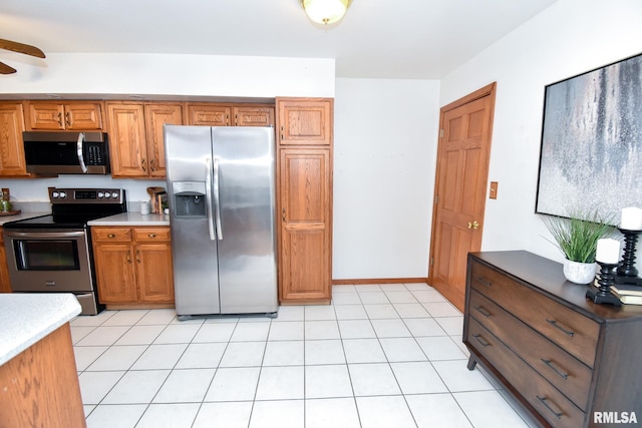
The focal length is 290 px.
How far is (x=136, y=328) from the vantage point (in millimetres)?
2541

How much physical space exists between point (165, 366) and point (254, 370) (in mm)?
647

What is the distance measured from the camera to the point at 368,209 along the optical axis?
3438mm

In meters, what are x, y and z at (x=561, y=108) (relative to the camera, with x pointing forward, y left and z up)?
(1.74, -1.45, 0.64)

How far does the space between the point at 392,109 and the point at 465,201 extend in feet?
4.36

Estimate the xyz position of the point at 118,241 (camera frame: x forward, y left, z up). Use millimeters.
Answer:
(2693, 1888, -253)

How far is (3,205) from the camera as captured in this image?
3.04 m

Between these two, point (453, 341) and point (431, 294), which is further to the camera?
point (431, 294)

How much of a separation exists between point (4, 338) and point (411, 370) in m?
2.08

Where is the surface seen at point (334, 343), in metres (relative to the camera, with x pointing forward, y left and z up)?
(2.33, -0.11, -1.05)

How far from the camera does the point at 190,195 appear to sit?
2492 millimetres

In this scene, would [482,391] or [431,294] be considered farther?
[431,294]

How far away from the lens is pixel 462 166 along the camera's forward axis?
2.84 metres

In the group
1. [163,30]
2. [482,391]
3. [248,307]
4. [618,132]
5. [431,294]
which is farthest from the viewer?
[431,294]

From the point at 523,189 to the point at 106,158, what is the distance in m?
3.70

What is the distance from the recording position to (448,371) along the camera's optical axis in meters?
2.01

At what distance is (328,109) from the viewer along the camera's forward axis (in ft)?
8.89

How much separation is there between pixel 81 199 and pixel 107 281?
103 centimetres

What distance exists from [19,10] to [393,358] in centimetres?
354

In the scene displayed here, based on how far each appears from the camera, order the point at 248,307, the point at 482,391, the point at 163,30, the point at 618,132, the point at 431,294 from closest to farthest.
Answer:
the point at 618,132
the point at 482,391
the point at 163,30
the point at 248,307
the point at 431,294

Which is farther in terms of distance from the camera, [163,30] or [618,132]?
[163,30]

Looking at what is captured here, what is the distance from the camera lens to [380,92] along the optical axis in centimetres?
327

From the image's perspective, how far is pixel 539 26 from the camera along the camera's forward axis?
1.92m
